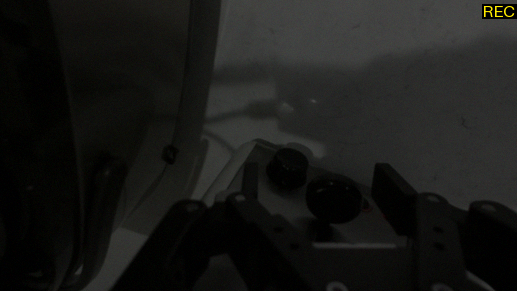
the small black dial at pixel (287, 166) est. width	2.6 cm
